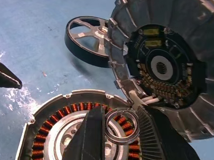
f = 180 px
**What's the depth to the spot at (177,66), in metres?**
0.098 metres

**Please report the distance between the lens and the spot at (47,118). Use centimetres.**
14.8 centimetres

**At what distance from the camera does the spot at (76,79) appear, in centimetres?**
21.6 centimetres

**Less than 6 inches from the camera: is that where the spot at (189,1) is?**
yes

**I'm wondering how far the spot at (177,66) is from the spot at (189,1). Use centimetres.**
3.3 centimetres

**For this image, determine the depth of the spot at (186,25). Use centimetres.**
8.3 centimetres

